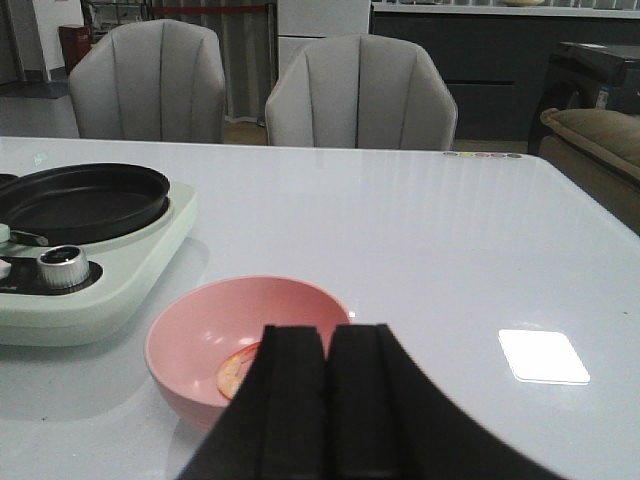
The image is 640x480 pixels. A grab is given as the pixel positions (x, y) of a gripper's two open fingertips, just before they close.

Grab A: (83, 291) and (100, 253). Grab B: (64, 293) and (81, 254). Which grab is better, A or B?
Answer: B

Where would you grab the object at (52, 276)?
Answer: [[23, 283], [104, 265]]

